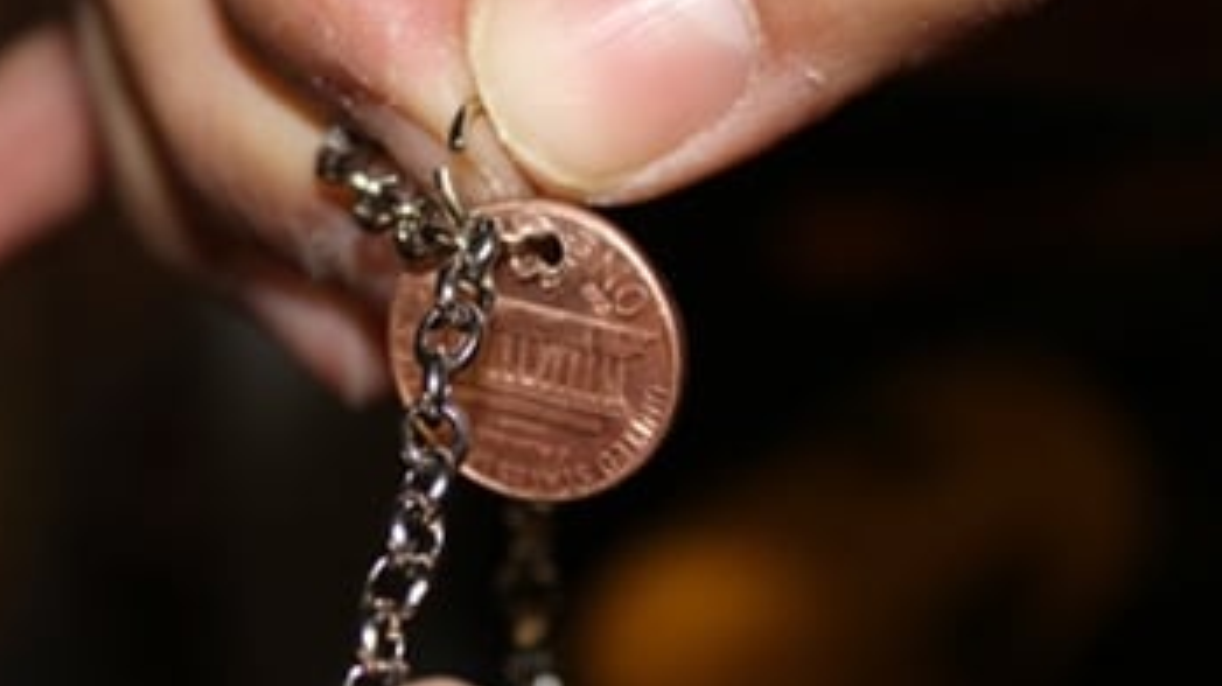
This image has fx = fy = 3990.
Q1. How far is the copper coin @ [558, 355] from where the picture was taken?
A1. 25.5 cm

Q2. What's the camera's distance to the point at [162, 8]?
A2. 29.6 cm

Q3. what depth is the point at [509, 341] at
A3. 25.7 cm

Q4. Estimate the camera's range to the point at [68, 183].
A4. 37.8 cm

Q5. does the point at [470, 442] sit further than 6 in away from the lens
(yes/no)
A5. yes

